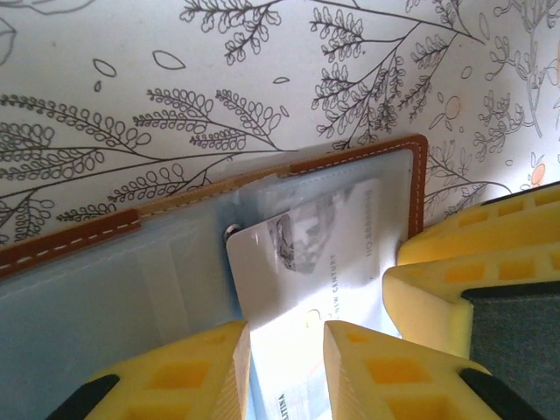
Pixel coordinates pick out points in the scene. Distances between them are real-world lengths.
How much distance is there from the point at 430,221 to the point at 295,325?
0.077m

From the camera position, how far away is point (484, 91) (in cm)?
13.9

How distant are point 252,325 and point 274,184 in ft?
0.134

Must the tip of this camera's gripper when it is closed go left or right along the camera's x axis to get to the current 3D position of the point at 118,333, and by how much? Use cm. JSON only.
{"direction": "left", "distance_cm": 3.9}

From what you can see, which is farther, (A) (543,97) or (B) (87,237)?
(A) (543,97)

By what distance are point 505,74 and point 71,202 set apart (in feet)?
0.545

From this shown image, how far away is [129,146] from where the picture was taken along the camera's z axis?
7.6cm

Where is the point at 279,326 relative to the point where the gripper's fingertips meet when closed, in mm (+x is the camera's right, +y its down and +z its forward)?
(-3, 1, 10)

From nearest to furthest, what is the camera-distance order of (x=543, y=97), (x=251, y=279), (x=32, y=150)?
(x=32, y=150)
(x=251, y=279)
(x=543, y=97)

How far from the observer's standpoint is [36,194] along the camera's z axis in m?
0.070

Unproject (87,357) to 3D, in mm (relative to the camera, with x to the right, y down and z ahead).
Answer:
(-43, 33, 75)

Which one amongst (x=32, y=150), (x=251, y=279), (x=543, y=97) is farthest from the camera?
(x=543, y=97)

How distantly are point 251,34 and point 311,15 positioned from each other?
0.062ft

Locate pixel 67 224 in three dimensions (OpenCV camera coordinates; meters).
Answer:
(-0.048, 0.003, 0.075)

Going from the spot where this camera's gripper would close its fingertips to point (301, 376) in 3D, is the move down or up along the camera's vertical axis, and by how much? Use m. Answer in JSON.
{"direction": "down", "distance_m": 0.022}

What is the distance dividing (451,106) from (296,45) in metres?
0.073

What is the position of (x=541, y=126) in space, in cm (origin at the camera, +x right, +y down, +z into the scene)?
(13.1, -4.3, 17.2)

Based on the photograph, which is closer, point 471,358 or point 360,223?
point 471,358

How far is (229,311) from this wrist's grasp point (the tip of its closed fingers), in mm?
18

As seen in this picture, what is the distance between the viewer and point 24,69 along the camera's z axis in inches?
2.49

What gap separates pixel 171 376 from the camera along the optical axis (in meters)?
0.071

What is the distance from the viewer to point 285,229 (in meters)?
0.096

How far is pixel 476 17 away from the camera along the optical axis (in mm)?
123

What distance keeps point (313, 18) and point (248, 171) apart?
1.75 inches

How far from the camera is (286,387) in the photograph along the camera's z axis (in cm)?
11.3

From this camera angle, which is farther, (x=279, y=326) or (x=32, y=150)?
(x=279, y=326)

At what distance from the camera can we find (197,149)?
0.085 metres
